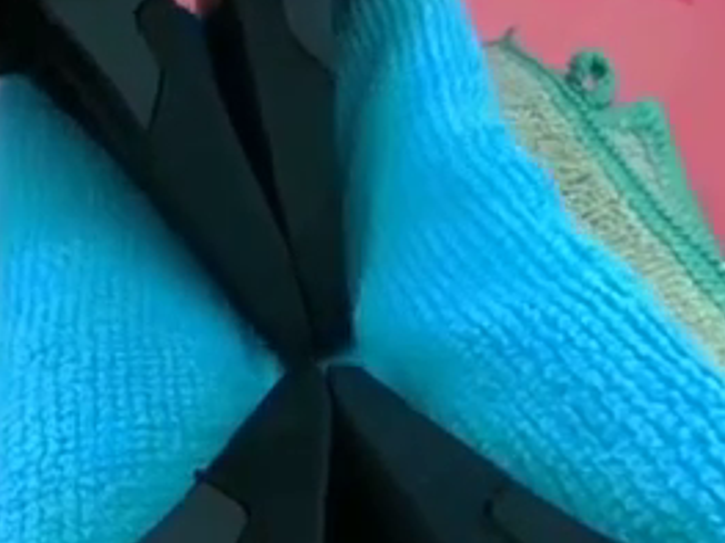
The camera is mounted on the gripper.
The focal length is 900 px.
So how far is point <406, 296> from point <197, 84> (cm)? 3.8 centimeters
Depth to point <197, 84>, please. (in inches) 4.5 inches
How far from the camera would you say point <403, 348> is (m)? 0.106 meters
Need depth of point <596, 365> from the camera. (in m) 0.091 meters
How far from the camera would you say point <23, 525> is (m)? 0.083 meters
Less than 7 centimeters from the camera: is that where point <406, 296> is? Nope
